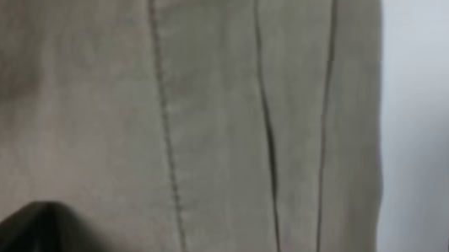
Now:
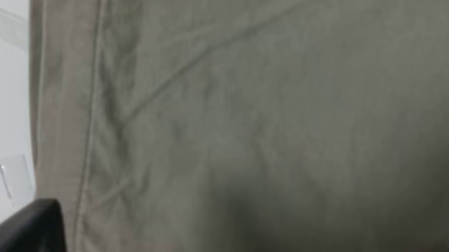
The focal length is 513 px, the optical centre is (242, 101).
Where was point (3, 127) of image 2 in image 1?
out of view
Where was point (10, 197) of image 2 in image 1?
out of view
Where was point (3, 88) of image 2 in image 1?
out of view
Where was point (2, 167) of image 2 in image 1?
out of view
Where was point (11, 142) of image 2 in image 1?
out of view
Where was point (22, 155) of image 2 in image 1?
out of view
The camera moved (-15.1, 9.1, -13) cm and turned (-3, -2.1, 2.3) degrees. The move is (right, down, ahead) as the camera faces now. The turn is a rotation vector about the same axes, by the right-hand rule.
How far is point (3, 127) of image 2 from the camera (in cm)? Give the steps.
Same point in image 1: out of view, so can't triangulate
Depth ≈ 25.8 cm
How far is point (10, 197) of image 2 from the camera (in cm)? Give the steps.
Same point in image 1: out of view, so can't triangulate
Depth ≈ 26.9 cm
